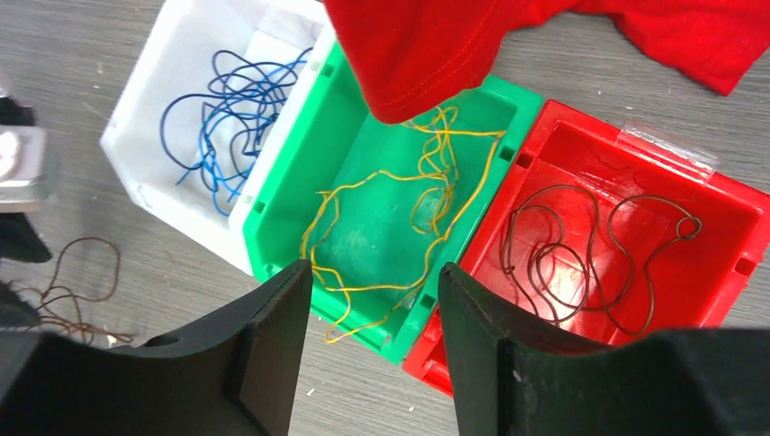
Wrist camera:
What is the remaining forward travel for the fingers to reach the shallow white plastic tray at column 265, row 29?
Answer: Approximately 9.2 inches
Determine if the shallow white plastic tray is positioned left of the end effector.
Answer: Yep
